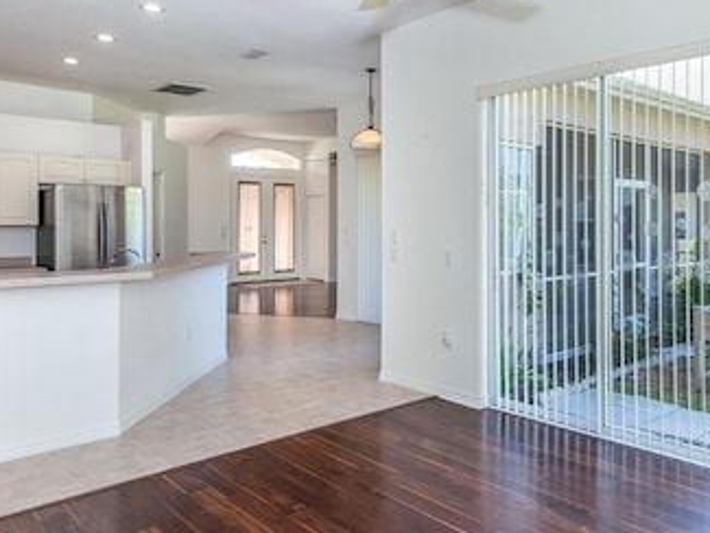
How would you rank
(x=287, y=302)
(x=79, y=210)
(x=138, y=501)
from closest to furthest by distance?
(x=138, y=501), (x=79, y=210), (x=287, y=302)

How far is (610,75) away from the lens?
363 cm

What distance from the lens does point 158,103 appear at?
821cm

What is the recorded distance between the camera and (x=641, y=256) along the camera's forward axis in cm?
358

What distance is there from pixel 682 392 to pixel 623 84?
180 centimetres

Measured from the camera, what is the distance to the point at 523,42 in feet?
13.4

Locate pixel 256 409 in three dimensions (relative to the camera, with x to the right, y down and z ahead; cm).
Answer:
(-69, 102, 453)

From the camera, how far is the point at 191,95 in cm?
763

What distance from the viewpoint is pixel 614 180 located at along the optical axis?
3.69m

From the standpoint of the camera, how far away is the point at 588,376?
3.88 m

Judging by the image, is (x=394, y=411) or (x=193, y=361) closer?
(x=394, y=411)

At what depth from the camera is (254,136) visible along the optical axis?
12678mm

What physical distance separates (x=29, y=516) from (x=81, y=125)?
206 inches

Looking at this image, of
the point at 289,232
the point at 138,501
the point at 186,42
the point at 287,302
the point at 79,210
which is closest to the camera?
the point at 138,501

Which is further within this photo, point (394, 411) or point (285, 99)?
point (285, 99)

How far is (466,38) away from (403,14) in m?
0.56

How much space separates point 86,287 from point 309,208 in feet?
32.9

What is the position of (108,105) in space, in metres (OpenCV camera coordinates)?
(-3.03, -1.99, 7.77)

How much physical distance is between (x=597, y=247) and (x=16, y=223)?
5.61 m

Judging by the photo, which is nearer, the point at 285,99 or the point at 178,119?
the point at 285,99

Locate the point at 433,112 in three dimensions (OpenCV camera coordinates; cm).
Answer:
(61, -119, 476)

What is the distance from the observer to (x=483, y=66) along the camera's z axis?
435 centimetres

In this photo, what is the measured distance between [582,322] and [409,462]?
4.58 feet
